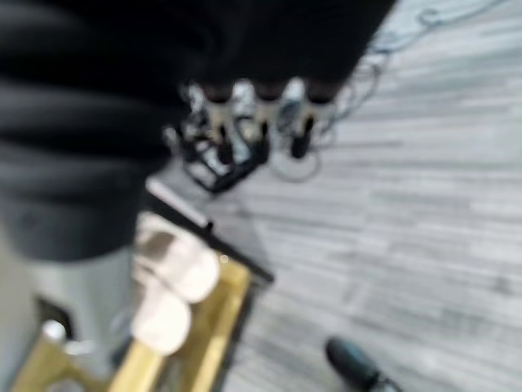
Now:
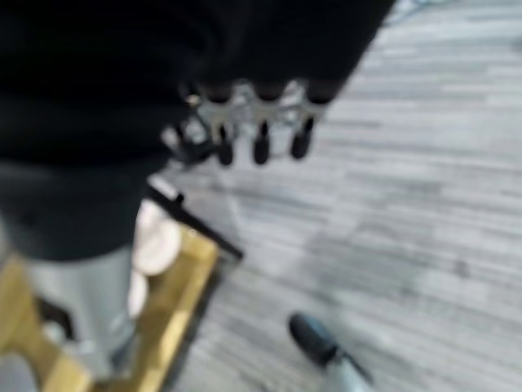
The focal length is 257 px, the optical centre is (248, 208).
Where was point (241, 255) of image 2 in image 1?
[271, 279]
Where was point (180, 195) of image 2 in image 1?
[210, 222]
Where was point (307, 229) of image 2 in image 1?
[337, 250]
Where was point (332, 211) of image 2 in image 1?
[361, 232]
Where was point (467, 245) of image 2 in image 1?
[506, 261]
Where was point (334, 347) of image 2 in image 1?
[376, 373]
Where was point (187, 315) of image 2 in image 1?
[223, 341]
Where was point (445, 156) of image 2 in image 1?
[473, 171]
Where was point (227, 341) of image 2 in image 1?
[264, 368]
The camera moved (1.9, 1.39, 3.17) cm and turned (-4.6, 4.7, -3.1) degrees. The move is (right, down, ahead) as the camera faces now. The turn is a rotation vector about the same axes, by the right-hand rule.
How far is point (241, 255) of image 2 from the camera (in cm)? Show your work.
In image 1: (271, 279)
Lens distortion: small
Without the rotation = (271, 279) rotated by (4.6, -4.7, 3.1) degrees = (246, 258)
Parallax in x = 246 − 241 = 5 px, too small to triangulate
Depth by eye ≈ 75.0 cm
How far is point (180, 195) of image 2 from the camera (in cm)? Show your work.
In image 1: (210, 222)
Lens distortion: small
Without the rotation = (210, 222) rotated by (4.6, -4.7, 3.1) degrees = (188, 199)
Parallax in x = 188 − 180 = 8 px, too small to triangulate
Depth by eye ≈ 94.9 cm
